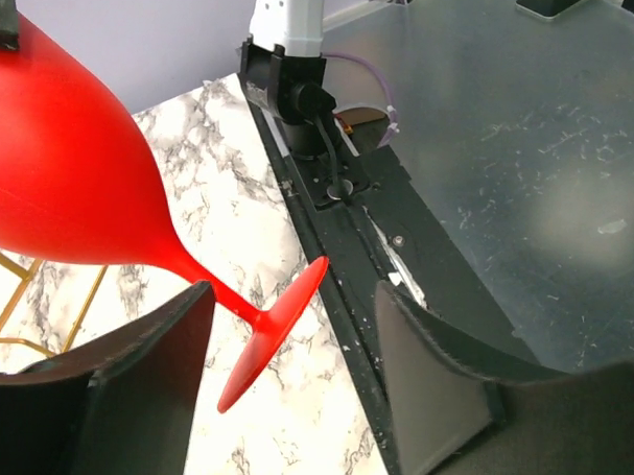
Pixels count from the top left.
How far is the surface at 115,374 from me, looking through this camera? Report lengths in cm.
7.4 centimeters from the camera.

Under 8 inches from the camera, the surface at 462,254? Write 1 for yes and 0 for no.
0

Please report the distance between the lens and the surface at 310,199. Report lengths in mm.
That's 484 millimeters.

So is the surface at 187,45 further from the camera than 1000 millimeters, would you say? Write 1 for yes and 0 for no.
0

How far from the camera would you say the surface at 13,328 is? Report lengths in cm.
Roughly 47.7 centimeters.

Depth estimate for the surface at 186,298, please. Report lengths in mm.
Roughly 125 millimeters.

